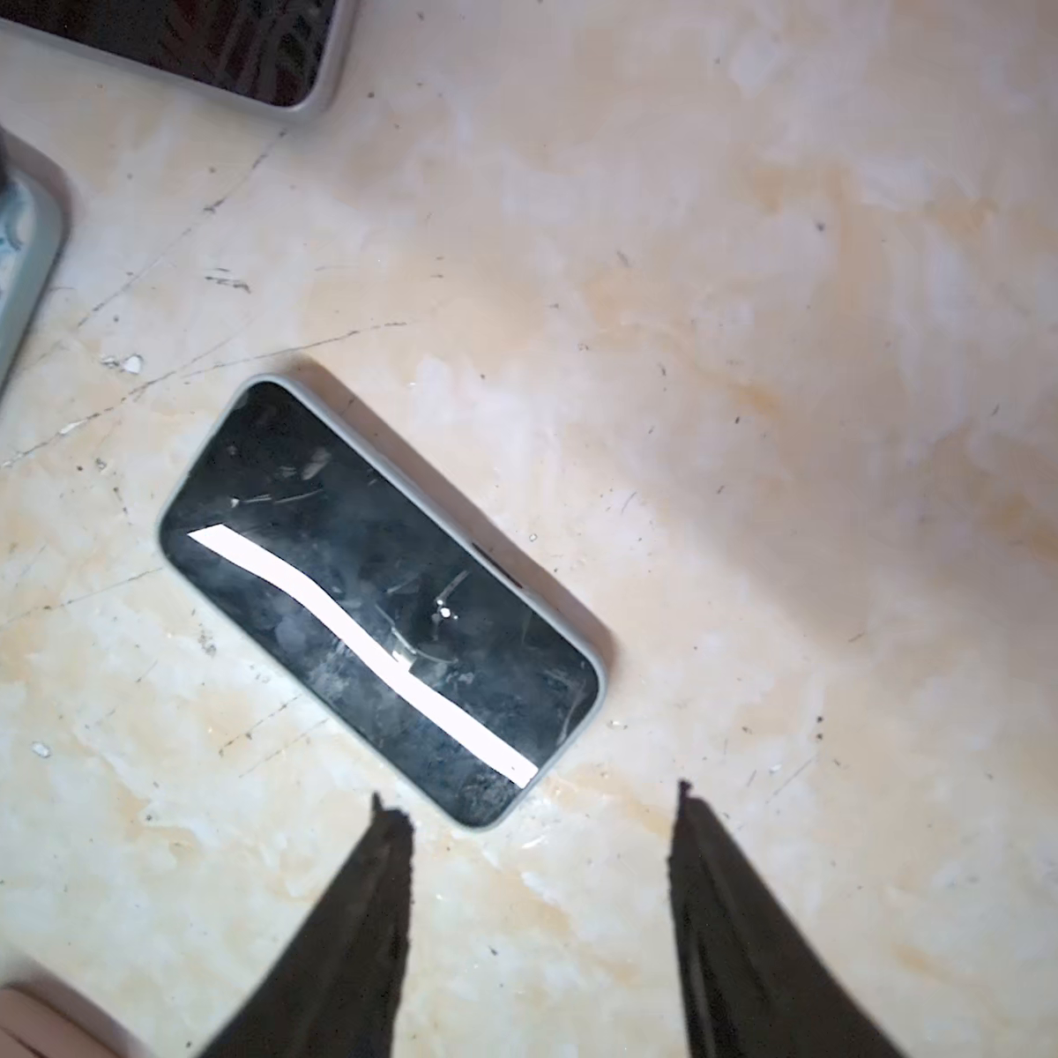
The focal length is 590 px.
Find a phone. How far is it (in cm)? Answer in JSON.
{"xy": [302, 534], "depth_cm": 19.4}
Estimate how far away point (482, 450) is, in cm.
19.4
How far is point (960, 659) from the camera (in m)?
0.182
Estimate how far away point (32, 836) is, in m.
0.229
